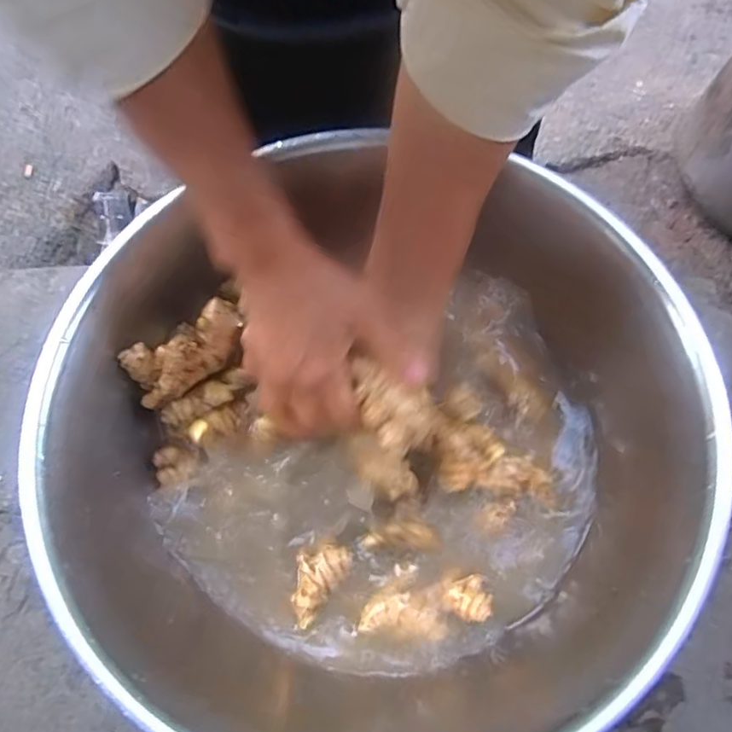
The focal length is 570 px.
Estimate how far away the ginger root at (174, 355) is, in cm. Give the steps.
Edge pixels: (132, 381), (242, 316)
Actual span ≈ 9.1 cm
Apparent span = √((242 − 132)² + (381 − 316)²) = 128 px
Depth = focal length × actual span ÷ apparent span = 570 × 9.1 ÷ 128 = 40.5 cm
